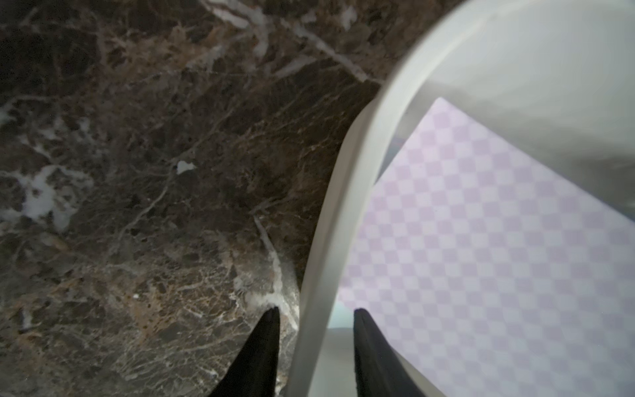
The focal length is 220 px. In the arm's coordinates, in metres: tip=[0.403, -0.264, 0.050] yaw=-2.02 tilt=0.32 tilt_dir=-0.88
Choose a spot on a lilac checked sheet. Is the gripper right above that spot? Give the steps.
Lilac checked sheet: at (490, 270)
Where the gripper would land: (304, 278)
Error right in the image ≈ 0.081 m
Error up in the image ≈ 0.016 m
Image right, in the arm's axes = (cos(yaw), sin(yaw)) = (cos(-2.02), sin(-2.02)) = (-0.434, -0.901)
Image up, in the arm's axes = (-sin(yaw), cos(yaw)) = (0.901, -0.434)
Move = error right × image right + error up × image up = 0.081 × (-0.434, -0.901) + 0.016 × (0.901, -0.434) = (-0.021, -0.080) m
Target = tip + move = (0.403, -0.264) + (-0.021, -0.080) = (0.382, -0.344) m
Distance to move = √((-0.021)² + (-0.080)²) = 0.083 m
Lined up (within 0.02 m)? 0.083 ≥ 0.02, so no
